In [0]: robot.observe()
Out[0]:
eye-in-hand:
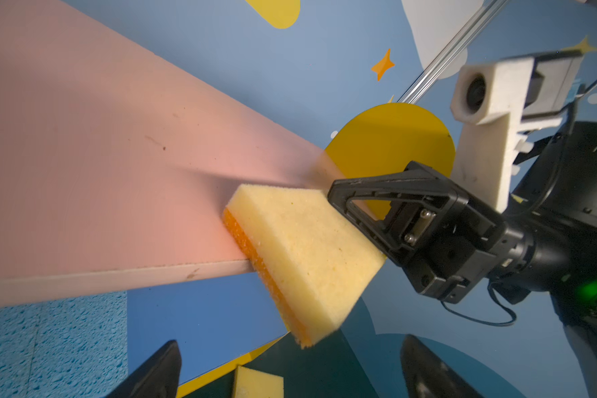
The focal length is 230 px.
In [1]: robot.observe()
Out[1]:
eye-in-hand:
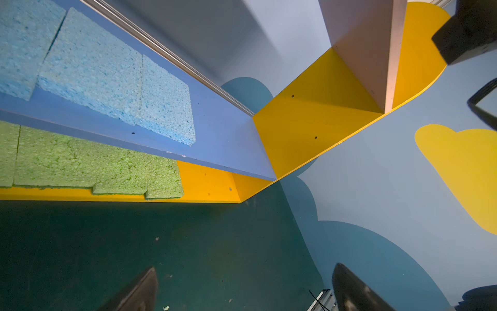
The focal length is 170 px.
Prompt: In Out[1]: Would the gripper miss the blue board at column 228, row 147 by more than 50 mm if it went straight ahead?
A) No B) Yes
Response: A

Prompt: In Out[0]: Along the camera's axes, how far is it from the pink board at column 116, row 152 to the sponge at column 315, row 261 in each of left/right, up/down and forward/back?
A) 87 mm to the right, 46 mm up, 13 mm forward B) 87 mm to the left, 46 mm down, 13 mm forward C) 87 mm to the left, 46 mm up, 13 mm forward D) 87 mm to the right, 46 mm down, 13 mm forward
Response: D

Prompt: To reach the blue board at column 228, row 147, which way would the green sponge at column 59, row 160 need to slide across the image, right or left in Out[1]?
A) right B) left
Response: A

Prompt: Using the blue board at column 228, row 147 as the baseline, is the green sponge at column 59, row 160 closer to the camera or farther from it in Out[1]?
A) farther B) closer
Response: B

